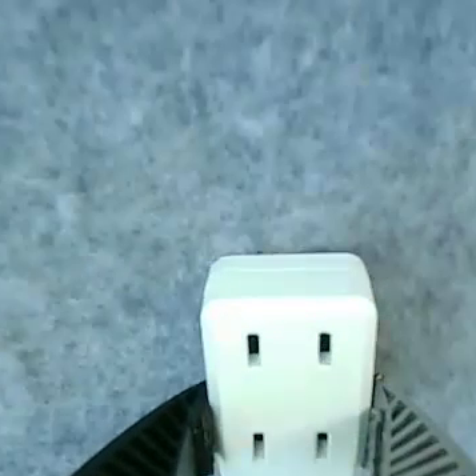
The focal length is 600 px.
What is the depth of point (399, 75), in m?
0.100
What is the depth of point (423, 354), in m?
0.138
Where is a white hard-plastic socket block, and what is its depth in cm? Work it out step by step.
Position in the image: (290, 306)
Opposite edges: (207, 380), (372, 380)
Span in the image = 372 - 207 = 165 px
Physical span: about 3.1 cm
Depth = focal length * physical span / span in the image = 600 * 3.1 / 165 = 11.3 cm
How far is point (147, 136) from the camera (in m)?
0.094
